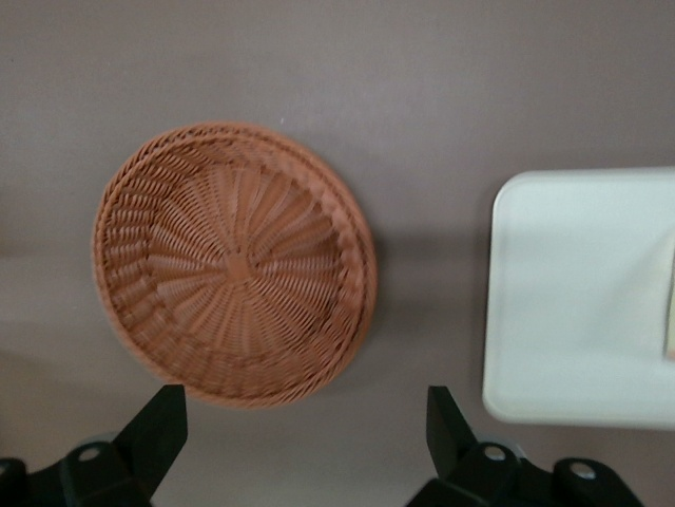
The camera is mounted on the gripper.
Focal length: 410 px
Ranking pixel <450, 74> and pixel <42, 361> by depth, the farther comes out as pixel <42, 361>.
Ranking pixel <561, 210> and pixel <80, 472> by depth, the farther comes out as pixel <561, 210>.
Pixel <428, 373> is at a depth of 18 inches.
